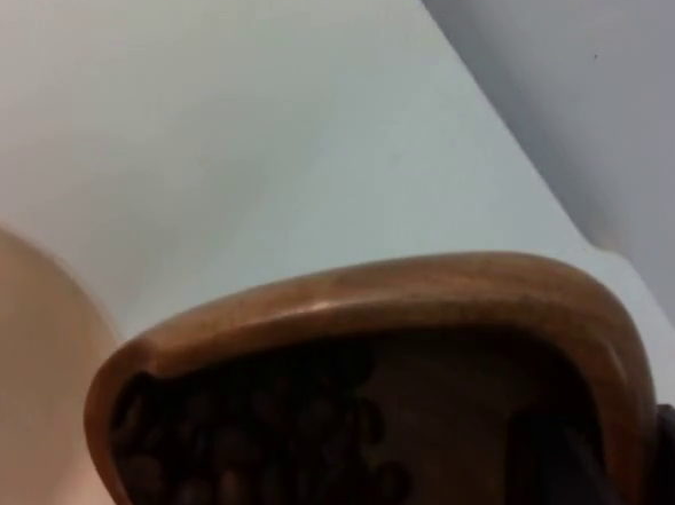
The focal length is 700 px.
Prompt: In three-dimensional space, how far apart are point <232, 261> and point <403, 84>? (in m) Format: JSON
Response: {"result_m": 0.196}

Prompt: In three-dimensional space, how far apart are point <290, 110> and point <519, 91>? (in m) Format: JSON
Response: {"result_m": 0.219}

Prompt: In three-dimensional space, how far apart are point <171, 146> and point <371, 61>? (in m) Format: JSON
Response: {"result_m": 0.170}

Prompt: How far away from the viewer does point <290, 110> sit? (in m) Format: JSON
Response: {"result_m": 0.469}

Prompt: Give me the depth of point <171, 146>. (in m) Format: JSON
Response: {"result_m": 0.422}

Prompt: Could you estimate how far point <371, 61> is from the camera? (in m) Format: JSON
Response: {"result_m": 0.510}

